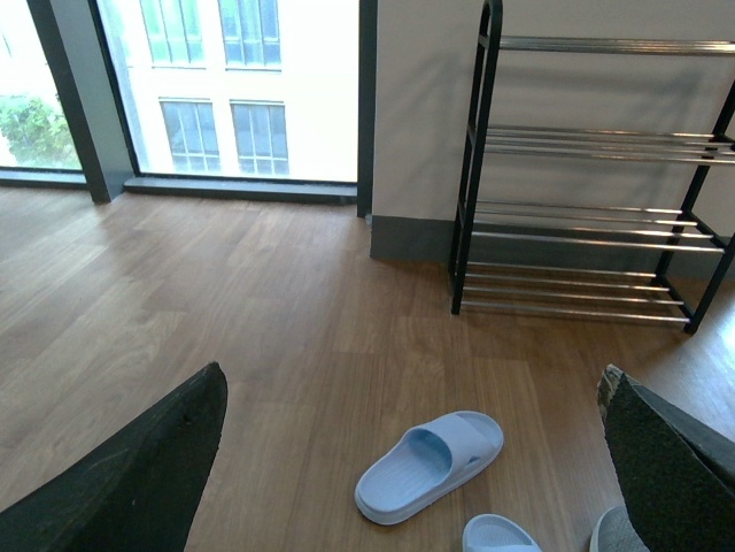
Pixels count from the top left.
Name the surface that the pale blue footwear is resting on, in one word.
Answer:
Floor
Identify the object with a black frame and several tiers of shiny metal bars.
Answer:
A shoe rack or shelf
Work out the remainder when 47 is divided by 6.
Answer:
The remainder is 5
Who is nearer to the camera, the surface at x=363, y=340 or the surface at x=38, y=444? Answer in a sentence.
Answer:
The surface at x=38, y=444 is closer.
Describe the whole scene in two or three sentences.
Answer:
A room with a wood-look floor has large dark-framed windows on the left and a rack with metal bars against a pale wall on the right. Light-coloured footwear lies on the floor in the foreground, between two dark gripper fingers. Another building's windows and some greenery can be seen outside.
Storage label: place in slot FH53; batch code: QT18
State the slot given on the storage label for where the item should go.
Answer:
The item should go in slot FH53.
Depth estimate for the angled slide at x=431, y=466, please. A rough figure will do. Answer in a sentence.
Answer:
It's roughly 63 cm from the lens.
